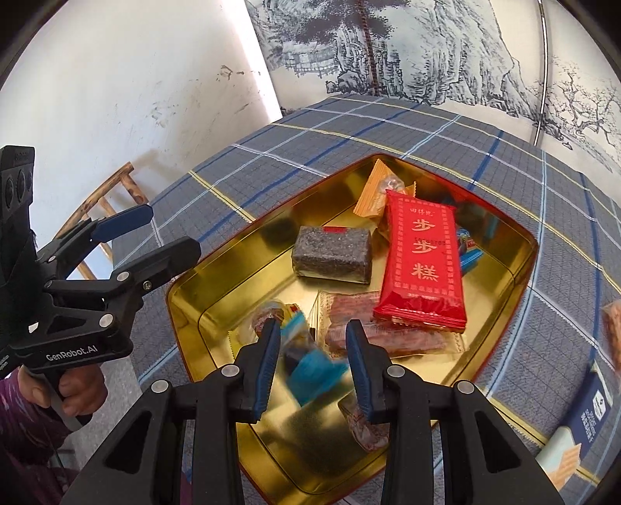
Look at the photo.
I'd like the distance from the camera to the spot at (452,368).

About 12.9 centimetres

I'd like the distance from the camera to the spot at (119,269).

About 9.0 centimetres

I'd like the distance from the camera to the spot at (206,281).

About 17.8 centimetres

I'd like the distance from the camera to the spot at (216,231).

About 26.9 centimetres

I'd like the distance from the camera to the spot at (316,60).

About 60.3 centimetres

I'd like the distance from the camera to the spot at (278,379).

About 15.3 centimetres

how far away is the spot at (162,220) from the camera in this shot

About 32.4 centimetres

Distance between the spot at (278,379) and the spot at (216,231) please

About 18.9 centimetres

